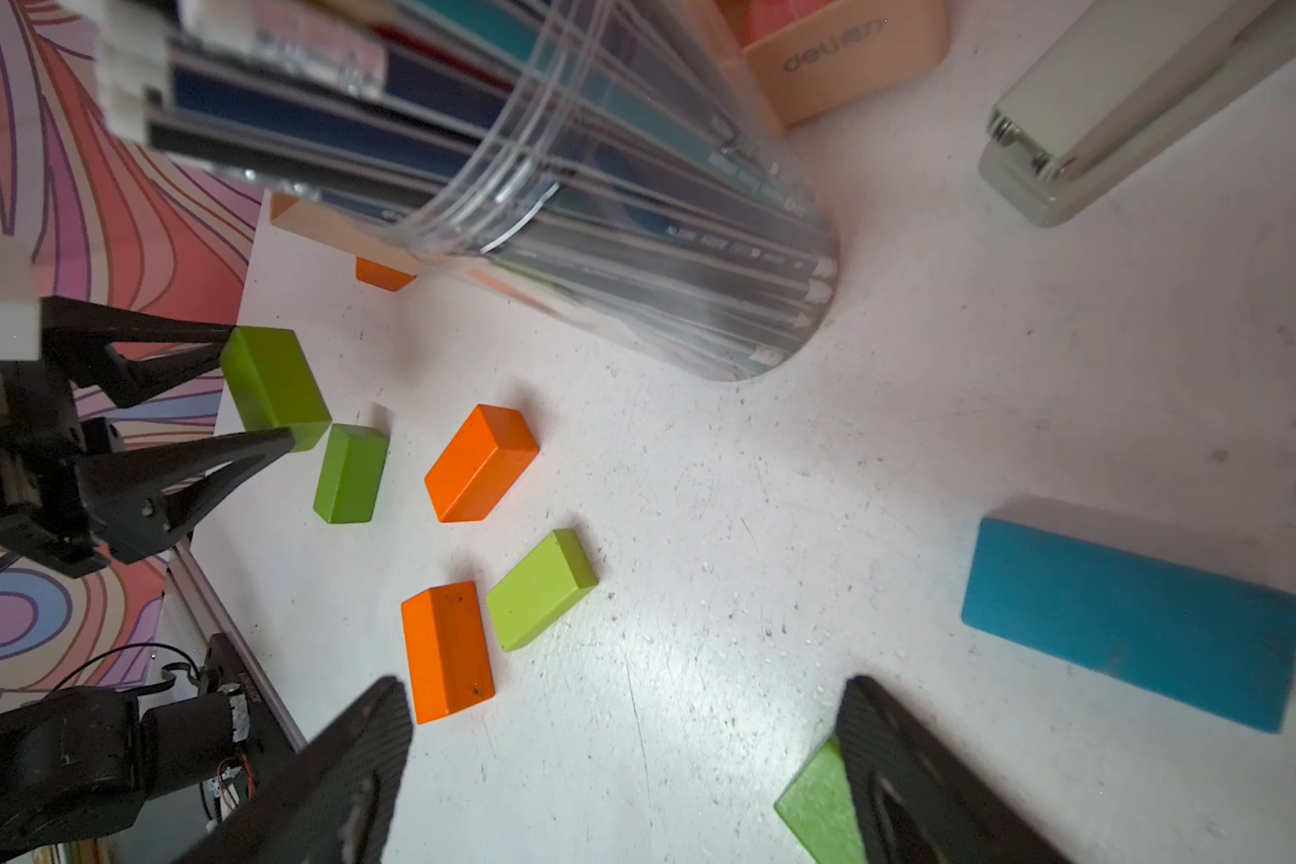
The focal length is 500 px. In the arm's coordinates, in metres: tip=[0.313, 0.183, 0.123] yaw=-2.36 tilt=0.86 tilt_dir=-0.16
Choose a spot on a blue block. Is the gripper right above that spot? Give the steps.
Blue block: at (1184, 631)
Where the gripper would land: (804, 617)
Gap right in the image ≈ 0.095 m
Gap up in the image ≈ 0.008 m (measured parallel to the ground, though from here the point appears below the landing spot)
Image right, in the arm's axes = (cos(yaw), sin(yaw)) = (cos(-2.36), sin(-2.36)) = (-0.710, -0.704)
Image up, in the arm's axes = (-sin(yaw), cos(yaw)) = (0.704, -0.710)
Move = gap right × image right + gap up × image up = 0.095 × (-0.710, -0.704) + 0.008 × (0.704, -0.710) = (-0.062, -0.073) m
New position = tip + move = (0.313, 0.183) + (-0.062, -0.073) = (0.251, 0.110) m
Length of the move = √((-0.062)² + (-0.073)²) = 0.096 m
Lined up (within 0.02 m)? 0.096 ≥ 0.02, so no
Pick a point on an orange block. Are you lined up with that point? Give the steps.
Orange block: at (491, 451)
Where the gripper would land: (804, 617)
Gap right in the image ≈ -0.144 m
Gap up in the image ≈ 0.064 m
Image right, in the arm's axes = (cos(yaw), sin(yaw)) = (cos(-2.36), sin(-2.36)) = (-0.710, -0.704)
Image up, in the arm's axes = (-sin(yaw), cos(yaw)) = (0.704, -0.710)
Move = gap right × image right + gap up × image up = -0.144 × (-0.710, -0.704) + 0.064 × (0.704, -0.710) = (0.147, 0.056) m
New position = tip + move = (0.313, 0.183) + (0.147, 0.056) = (0.460, 0.239) m
Length of the move = √(0.147² + 0.056²) = 0.157 m
Lined up (within 0.02 m)? 0.157 ≥ 0.02, so no
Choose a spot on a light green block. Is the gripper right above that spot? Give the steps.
Light green block: at (551, 578)
Where the gripper would land: (804, 617)
Gap right in the image ≈ -0.115 m
Gap up in the image ≈ 0.007 m
Image right, in the arm's axes = (cos(yaw), sin(yaw)) = (cos(-2.36), sin(-2.36)) = (-0.710, -0.704)
Image up, in the arm's axes = (-sin(yaw), cos(yaw)) = (0.704, -0.710)
Move = gap right × image right + gap up × image up = -0.115 × (-0.710, -0.704) + 0.007 × (0.704, -0.710) = (0.087, 0.076) m
New position = tip + move = (0.313, 0.183) + (0.087, 0.076) = (0.400, 0.259) m
Length of the move = √(0.087² + 0.076²) = 0.116 m
Lined up (within 0.02 m)? 0.116 ≥ 0.02, so no
